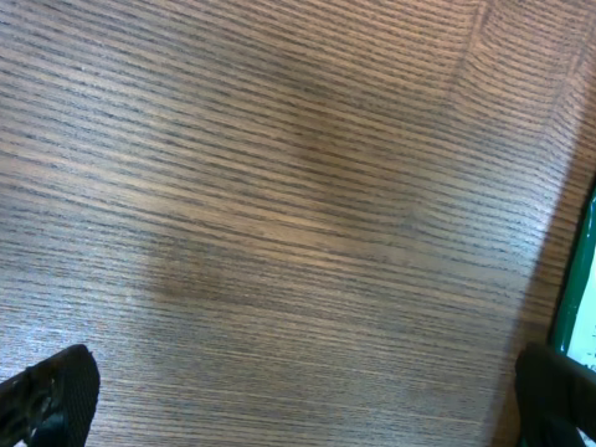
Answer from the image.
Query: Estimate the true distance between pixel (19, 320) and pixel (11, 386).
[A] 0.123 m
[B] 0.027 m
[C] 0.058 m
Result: C
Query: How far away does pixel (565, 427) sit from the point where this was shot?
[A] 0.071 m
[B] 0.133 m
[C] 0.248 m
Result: A
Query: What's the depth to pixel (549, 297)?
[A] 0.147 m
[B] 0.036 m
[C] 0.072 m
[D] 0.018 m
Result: A
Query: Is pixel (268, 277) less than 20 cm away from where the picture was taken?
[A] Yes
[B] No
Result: A
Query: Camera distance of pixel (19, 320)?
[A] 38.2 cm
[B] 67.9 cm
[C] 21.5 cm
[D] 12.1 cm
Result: D
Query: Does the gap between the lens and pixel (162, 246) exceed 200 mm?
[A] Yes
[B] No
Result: B
